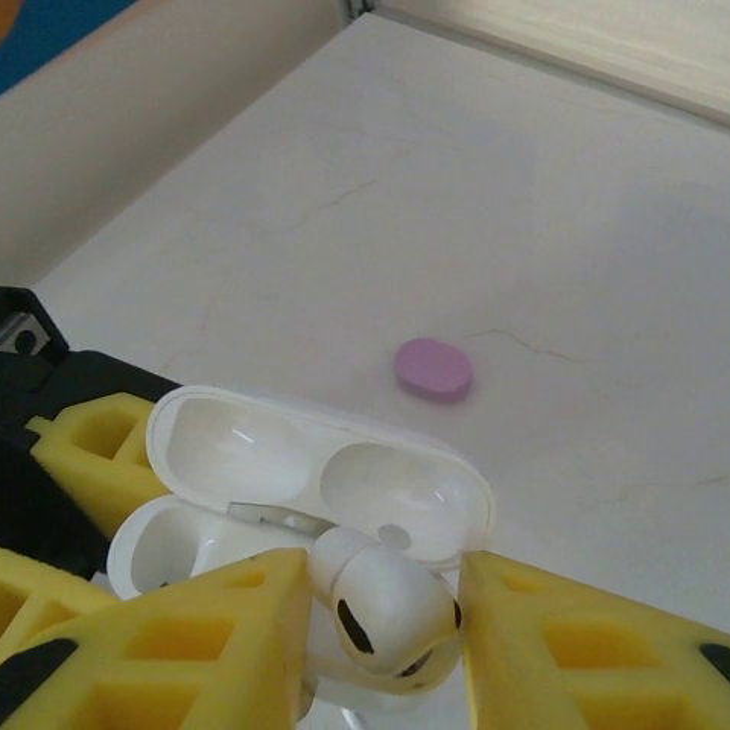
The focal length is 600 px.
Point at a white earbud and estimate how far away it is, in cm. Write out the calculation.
Pixel: (394, 612)
Edges: (309, 562), (436, 645)
Size in the image = √((436 − 309)² + (645 − 562)²) = 152 px
Real size ≈ 2.2 cm
Depth = focal length × real size ÷ size in the image = 600 × 2.2 ÷ 152 = 8.7 cm
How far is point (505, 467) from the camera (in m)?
0.422
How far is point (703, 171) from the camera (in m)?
0.526
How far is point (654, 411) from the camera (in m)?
0.425
